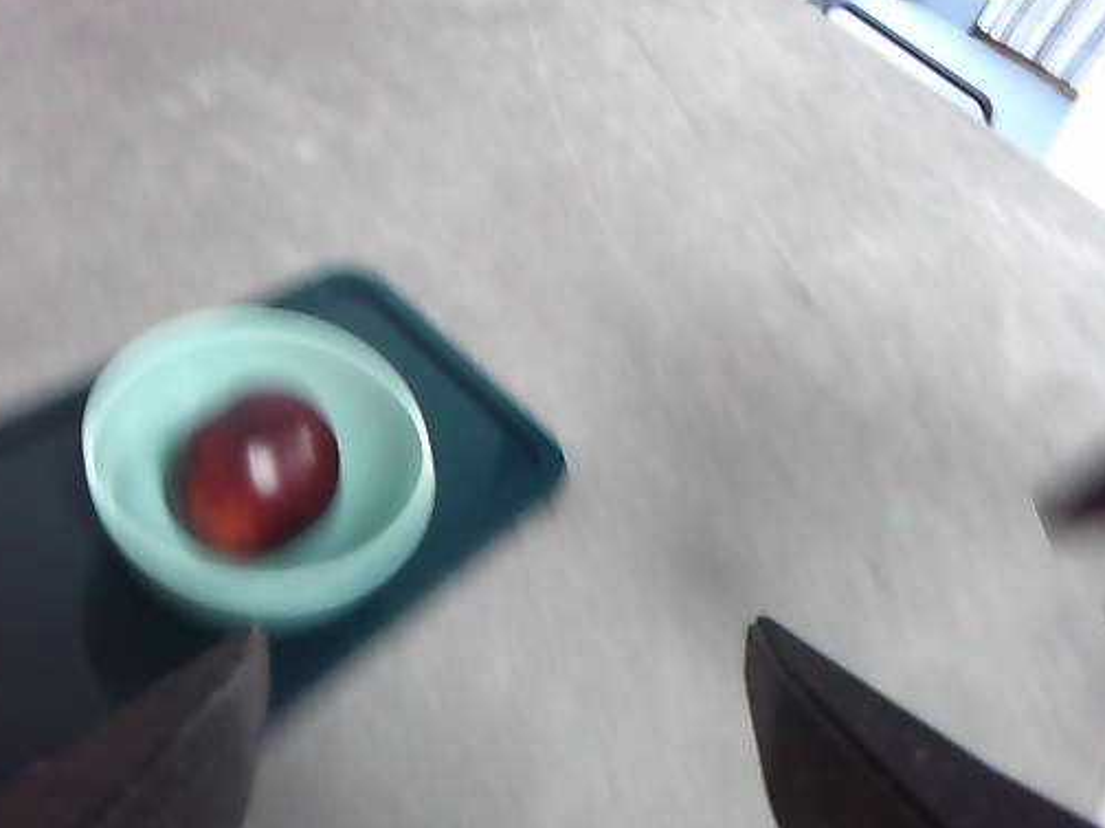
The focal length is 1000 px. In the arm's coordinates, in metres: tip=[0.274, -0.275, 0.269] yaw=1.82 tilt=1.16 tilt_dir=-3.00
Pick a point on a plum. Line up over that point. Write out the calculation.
Plum: pixel (258, 471)
Where the gripper would land: below the picture
Gap right in the picture ≈ -0.050 m
Gap up in the picture ≈ 0.169 m
Picture right, in the arm's axes = (cos(yaw), sin(yaw)) = (cos(1.82), sin(1.82)) = (-0.247, 0.969)
Picture up, in the arm's axes = (-sin(yaw), cos(yaw)) = (-0.969, -0.247)
Move = gap right * picture right + gap up * picture up = -0.050 * (-0.247, 0.969) + 0.169 * (-0.969, -0.247) = (-0.151, -0.090) m
New position = tip + move = (0.274, -0.275) + (-0.151, -0.090) = (0.123, -0.365) m
Distance to move = sqrt((-0.151)^2 + (-0.090)^2) = 0.176 m
Already lined up (within 0.02 m)? 0.176 >= 0.02, so no
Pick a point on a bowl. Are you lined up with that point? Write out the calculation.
Bowl: pixel (121, 457)
Where the gripper would land: below the picture
Gap right in the picture ≈ -0.101 m
Gap up in the picture ≈ 0.185 m
Picture right, in the arm's axes = (cos(yaw), sin(yaw)) = (cos(1.82), sin(1.82)) = (-0.247, 0.969)
Picture up, in the arm's axes = (-sin(yaw), cos(yaw)) = (-0.969, -0.247)
Move = gap right * picture right + gap up * picture up = -0.101 * (-0.247, 0.969) + 0.185 * (-0.969, -0.247) = (-0.154, -0.144) m
New position = tip + move = (0.274, -0.275) + (-0.154, -0.144) = (0.120, -0.419) m
Distance to move = sqrt((-0.154)^2 + (-0.144)^2) = 0.211 m
Lined up (within 0.02 m)? 0.211 >= 0.02, so no
